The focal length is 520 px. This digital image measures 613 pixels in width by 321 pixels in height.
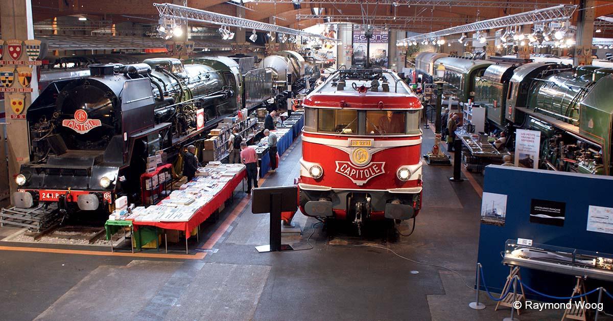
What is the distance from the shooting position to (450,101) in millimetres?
24062

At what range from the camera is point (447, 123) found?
22609 millimetres

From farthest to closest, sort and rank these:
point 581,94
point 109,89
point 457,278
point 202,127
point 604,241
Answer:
point 202,127
point 581,94
point 109,89
point 457,278
point 604,241

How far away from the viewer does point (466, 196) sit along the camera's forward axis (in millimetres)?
14039

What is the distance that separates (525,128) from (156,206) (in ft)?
41.3

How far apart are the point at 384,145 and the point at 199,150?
291 inches

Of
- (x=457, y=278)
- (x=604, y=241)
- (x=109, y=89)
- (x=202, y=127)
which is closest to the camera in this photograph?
(x=604, y=241)

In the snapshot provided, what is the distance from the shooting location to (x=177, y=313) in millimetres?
7527

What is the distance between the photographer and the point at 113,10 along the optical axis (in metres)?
22.1

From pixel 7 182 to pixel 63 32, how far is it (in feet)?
57.4

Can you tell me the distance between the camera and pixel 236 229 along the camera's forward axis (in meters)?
11.2

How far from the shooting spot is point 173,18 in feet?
49.2

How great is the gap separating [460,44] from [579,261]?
5011cm

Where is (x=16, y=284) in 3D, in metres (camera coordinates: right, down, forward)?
(-4.68, 2.01, 8.46)

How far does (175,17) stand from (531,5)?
19.9 metres

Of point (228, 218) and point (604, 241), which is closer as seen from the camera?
point (604, 241)

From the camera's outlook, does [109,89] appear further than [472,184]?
No

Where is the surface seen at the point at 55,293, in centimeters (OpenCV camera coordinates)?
(-391, 207, 819)

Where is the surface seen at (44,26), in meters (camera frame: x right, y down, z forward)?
(-12.68, -6.49, 25.41)

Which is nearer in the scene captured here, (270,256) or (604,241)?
(604,241)

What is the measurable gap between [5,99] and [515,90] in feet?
49.6

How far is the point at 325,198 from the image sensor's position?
10352 millimetres

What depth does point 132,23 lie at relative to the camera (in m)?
32.4
